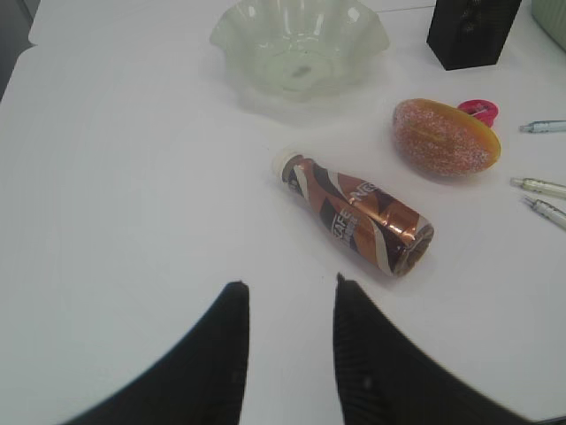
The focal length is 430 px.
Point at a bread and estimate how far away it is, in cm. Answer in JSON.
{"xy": [444, 135], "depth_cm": 42.1}
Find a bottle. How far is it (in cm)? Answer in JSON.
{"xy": [358, 213], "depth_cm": 36.5}
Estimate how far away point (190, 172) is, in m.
0.474
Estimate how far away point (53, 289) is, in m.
0.391
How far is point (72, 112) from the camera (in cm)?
54.2
